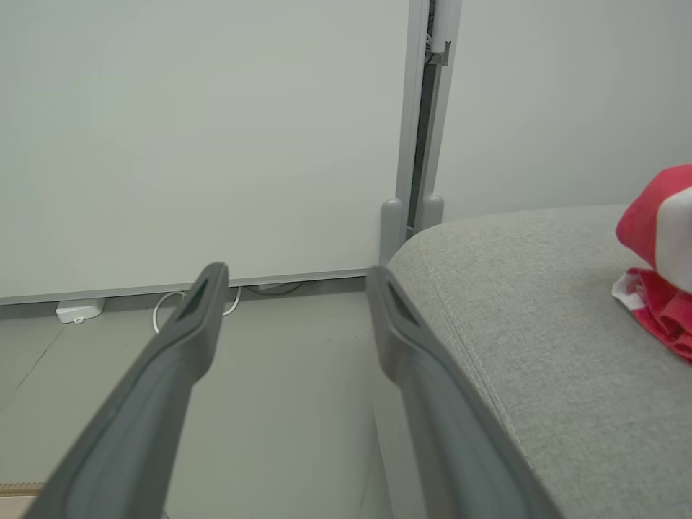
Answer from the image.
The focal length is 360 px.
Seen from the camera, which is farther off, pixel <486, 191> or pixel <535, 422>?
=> pixel <486, 191>
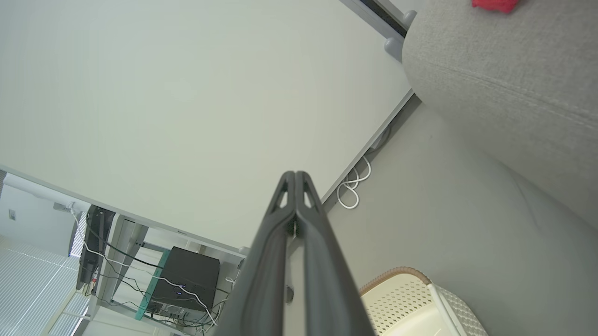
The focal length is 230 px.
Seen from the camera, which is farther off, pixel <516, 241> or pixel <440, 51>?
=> pixel <516, 241>
